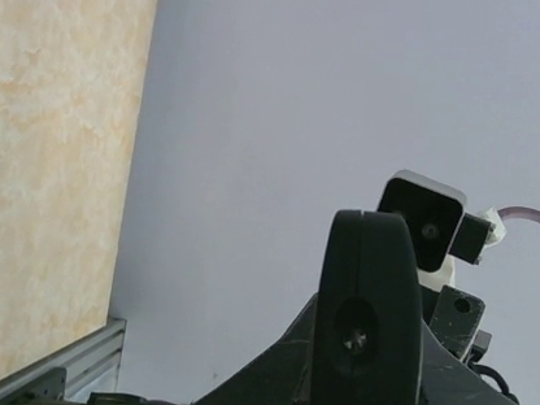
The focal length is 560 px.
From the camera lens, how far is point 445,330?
0.243 m

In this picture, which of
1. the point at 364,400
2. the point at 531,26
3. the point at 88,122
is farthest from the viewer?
the point at 531,26

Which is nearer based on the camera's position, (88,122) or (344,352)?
(344,352)

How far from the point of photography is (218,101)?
2.908 feet

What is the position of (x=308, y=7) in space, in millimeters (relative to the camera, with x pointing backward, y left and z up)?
(-873, -61, 297)

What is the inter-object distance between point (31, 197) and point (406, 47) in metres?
0.569

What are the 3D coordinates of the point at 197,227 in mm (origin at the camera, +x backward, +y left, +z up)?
(-891, 107, -40)

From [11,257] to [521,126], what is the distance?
0.710 meters

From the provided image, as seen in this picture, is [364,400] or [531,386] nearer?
[364,400]

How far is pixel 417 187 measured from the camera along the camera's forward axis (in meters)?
0.279

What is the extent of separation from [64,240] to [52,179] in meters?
0.082

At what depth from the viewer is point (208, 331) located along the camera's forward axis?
0.890 m

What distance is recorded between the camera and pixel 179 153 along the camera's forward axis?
89.3 centimetres

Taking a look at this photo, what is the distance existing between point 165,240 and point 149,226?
0.032 metres

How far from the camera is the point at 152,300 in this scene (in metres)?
0.900

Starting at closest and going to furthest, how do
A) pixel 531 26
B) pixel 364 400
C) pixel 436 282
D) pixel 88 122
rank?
pixel 364 400 < pixel 436 282 < pixel 88 122 < pixel 531 26

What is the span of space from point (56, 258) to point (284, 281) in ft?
1.129

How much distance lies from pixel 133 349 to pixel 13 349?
0.330 metres

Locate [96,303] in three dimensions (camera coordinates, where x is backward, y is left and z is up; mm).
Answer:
(-788, 228, -136)

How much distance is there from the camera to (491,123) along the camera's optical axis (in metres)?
0.843

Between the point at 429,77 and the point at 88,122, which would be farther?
the point at 429,77

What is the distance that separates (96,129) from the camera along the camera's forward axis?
0.702 meters

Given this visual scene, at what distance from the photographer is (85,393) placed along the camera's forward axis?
781 mm
